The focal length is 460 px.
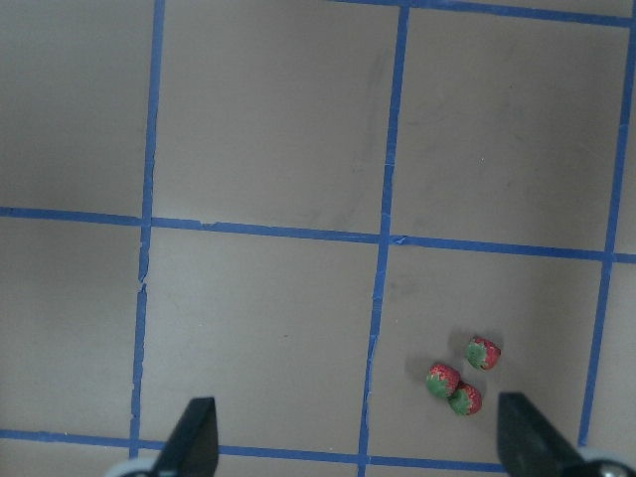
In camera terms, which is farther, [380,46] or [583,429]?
[583,429]

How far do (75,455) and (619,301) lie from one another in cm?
60.0

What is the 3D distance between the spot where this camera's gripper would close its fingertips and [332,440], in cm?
36.8

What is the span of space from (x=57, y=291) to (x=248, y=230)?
20.8 cm

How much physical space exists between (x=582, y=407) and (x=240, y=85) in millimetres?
494

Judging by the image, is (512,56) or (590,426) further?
(590,426)

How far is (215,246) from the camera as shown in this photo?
473mm

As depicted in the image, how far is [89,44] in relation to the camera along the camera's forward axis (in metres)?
0.453

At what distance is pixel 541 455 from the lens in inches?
4.59

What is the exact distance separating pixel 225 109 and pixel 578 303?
1.368ft

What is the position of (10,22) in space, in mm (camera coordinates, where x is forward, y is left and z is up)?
(450, 304, 215)

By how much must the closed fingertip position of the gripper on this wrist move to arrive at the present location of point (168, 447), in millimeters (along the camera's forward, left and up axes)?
(-45, 50, 5)

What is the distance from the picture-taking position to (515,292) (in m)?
0.482

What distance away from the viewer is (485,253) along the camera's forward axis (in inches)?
18.82

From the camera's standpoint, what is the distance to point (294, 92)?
46.0 cm

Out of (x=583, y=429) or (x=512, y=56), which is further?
(x=583, y=429)

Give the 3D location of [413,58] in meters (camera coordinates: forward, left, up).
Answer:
(0.459, -0.094, 0.181)

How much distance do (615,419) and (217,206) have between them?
1.583 ft

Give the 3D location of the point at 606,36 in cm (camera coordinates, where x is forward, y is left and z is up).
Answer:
(45.9, -28.8, 20.5)

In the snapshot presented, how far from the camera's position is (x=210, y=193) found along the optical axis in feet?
1.535

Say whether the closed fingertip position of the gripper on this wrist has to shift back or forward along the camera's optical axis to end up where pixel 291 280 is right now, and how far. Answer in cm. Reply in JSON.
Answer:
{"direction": "forward", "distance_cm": 31.7}

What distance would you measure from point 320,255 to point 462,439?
9.92 inches

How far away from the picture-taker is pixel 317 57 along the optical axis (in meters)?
0.458

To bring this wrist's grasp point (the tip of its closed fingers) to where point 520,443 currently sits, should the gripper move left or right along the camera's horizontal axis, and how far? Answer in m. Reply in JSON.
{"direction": "right", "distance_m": 0.044}

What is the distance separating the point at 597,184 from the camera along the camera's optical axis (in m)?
0.472
